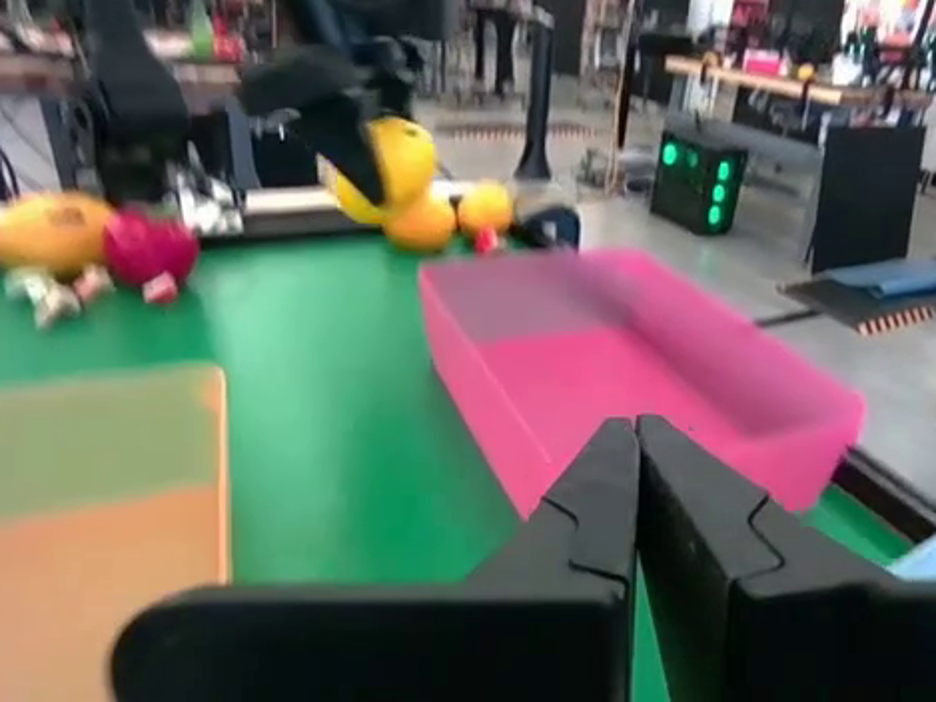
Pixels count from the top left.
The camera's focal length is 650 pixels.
tcp to the pink basket at (575,340) along the approach axis, how far
Measure in m. Reply in plain English.
To be level with the pink basket at (575,340), the gripper must still advance 0.391 metres.

Determine whether the gripper is lined up with the pink basket at (575,340) to a tolerance of 0.05 metres.
no

